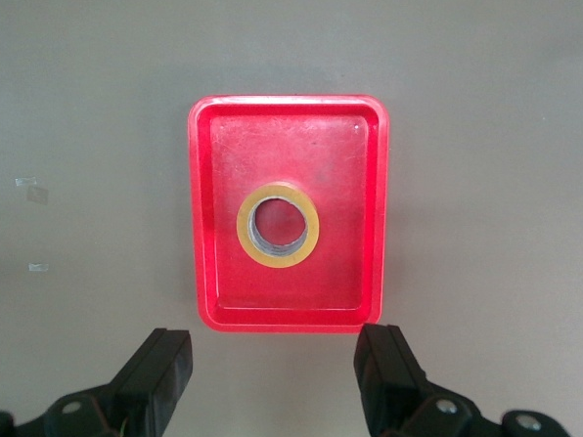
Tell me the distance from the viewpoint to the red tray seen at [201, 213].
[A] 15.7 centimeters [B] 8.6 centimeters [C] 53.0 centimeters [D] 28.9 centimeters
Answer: C
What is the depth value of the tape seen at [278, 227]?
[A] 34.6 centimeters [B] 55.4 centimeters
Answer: B
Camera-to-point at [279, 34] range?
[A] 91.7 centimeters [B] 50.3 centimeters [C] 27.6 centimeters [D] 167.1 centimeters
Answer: B
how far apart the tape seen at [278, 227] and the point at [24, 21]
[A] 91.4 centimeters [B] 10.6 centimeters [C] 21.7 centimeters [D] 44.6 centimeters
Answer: D
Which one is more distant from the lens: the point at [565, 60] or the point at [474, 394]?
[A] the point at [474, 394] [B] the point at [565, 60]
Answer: A
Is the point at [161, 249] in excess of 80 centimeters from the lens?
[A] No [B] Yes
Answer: A
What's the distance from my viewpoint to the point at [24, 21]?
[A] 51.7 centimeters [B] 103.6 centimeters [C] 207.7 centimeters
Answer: A
